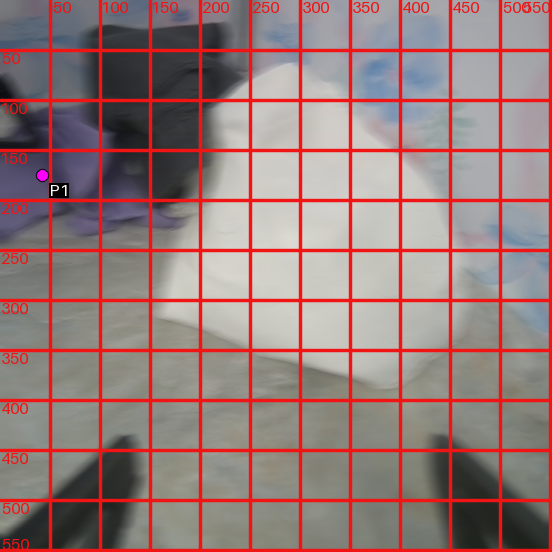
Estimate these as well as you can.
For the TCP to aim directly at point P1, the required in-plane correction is 11 inches left and 1 inch up.
